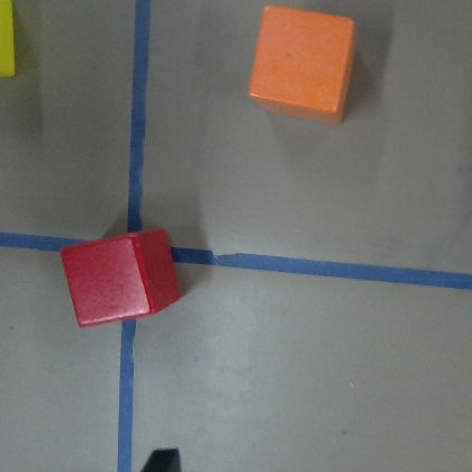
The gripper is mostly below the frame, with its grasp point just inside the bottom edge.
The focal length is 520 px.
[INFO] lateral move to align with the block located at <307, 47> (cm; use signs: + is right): -0.7
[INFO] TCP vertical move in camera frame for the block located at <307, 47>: up
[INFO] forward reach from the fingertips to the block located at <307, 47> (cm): 13.4
